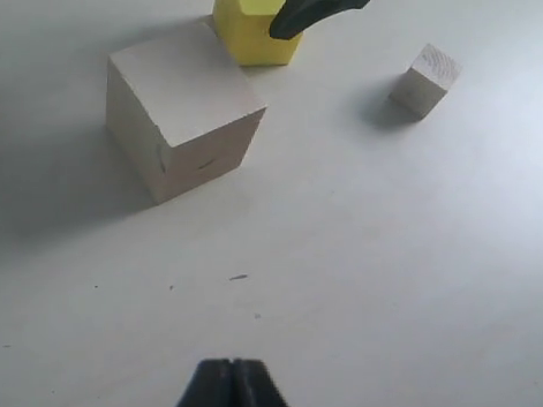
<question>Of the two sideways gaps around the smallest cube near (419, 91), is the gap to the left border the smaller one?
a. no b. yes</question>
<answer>a</answer>
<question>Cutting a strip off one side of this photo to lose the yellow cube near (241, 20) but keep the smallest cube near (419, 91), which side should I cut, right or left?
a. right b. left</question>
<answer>b</answer>
